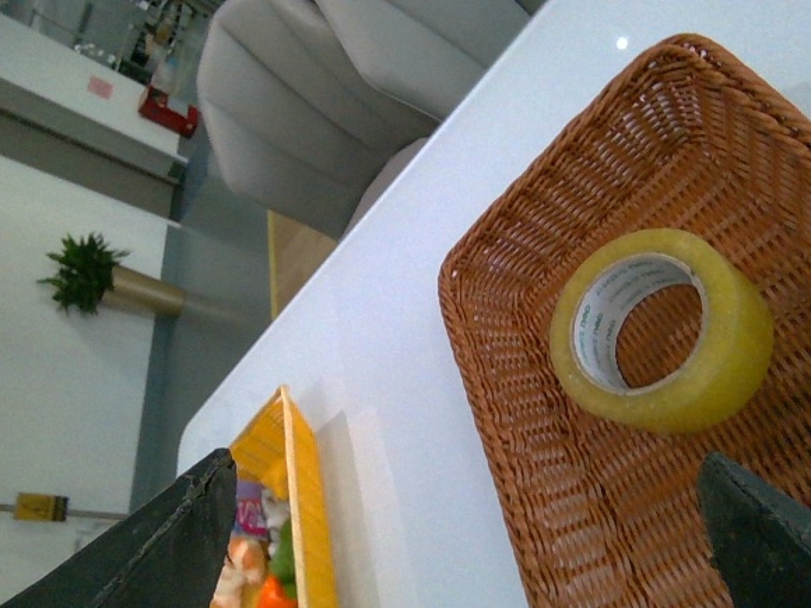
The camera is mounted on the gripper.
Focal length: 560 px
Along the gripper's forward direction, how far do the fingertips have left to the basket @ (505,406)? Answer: Around 23.9cm.
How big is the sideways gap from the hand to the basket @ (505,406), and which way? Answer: Right by 5.0cm.
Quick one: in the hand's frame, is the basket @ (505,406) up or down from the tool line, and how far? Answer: Down by 16.4cm.
